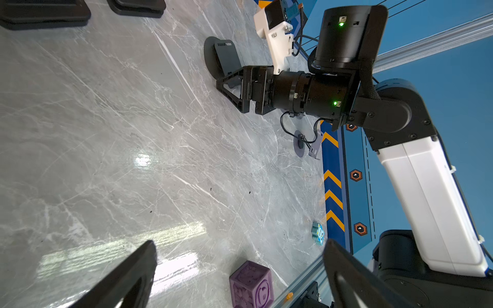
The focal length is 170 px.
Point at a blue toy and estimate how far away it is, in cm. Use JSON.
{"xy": [317, 234], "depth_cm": 57.4}
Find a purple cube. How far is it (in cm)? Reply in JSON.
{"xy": [252, 285], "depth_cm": 28.4}
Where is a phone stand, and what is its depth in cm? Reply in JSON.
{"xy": [224, 53], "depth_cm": 31.8}
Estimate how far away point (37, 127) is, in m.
0.158
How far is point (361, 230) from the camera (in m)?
0.667
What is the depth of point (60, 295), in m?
0.160
